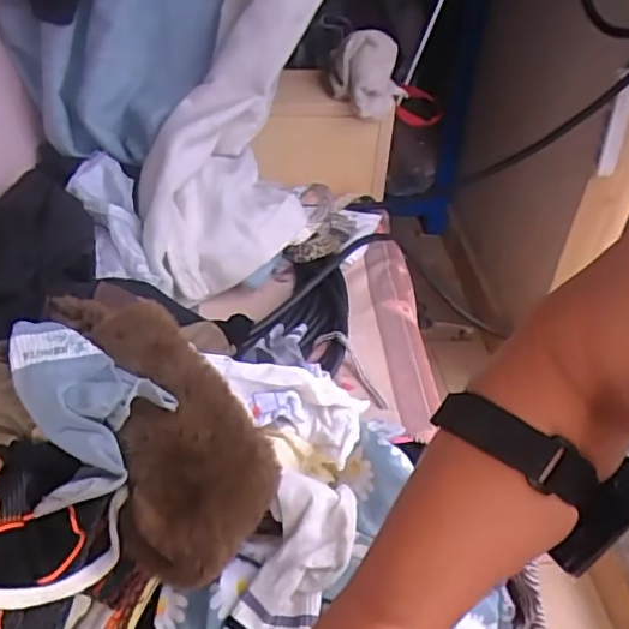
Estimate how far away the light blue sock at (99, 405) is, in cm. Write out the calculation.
Edge pixels: (39, 322), (173, 409)
Real size ≈ 12.4 cm
Size in the image = √((173 - 39)² + (409 - 322)²) = 160 px
Focal length ≈ 670 px
Distance = focal length × real size / size in the image = 670 × 12.4 / 160 = 51.9 cm
